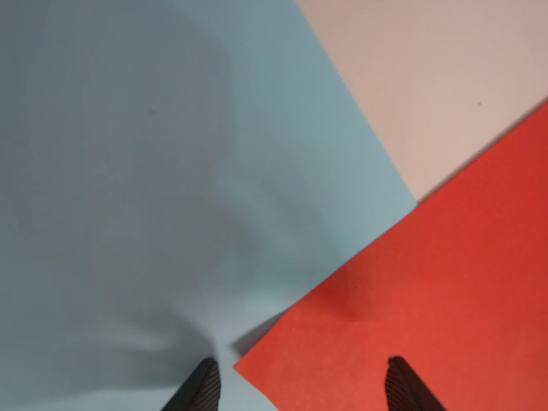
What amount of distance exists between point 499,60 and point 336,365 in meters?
0.119

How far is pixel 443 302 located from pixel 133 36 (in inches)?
5.24

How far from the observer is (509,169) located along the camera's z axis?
10.3cm

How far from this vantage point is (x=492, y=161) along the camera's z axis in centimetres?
10.0

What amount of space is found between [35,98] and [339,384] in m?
0.126

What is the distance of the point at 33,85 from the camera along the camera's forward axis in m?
0.075

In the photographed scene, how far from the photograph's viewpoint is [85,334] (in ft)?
0.295

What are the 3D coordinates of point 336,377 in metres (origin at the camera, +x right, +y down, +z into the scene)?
(0.025, 0.063, 0.110)

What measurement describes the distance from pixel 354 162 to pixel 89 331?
0.092m

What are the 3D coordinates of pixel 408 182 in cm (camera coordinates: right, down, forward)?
(4.7, -0.8, 9.7)

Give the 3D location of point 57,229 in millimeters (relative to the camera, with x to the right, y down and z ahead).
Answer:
(-56, 6, 83)

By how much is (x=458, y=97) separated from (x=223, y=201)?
8.4cm

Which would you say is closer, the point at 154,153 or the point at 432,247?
the point at 154,153

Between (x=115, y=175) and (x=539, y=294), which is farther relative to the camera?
(x=539, y=294)

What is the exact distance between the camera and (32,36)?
73 millimetres

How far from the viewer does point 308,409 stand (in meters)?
0.111

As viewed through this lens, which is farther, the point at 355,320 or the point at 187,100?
the point at 355,320

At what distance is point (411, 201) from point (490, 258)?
0.048 metres

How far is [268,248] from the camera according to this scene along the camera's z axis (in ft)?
0.307

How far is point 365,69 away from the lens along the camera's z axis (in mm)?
86

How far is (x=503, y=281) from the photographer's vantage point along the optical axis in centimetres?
11.5
